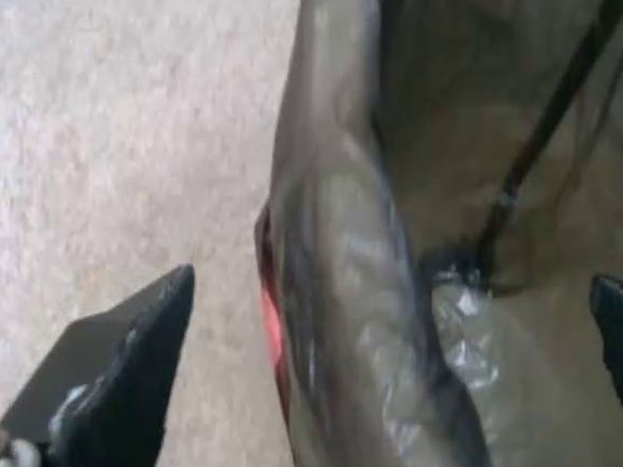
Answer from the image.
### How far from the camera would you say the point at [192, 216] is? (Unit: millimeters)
321 millimeters.

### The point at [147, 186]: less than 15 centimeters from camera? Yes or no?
No.

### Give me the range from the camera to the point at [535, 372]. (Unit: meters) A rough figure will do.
0.31 meters.

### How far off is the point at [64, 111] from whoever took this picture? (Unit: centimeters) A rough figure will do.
32 centimeters.

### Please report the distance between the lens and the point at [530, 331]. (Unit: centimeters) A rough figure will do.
32 centimeters.

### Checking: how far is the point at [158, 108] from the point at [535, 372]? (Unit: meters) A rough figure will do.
0.26 meters.

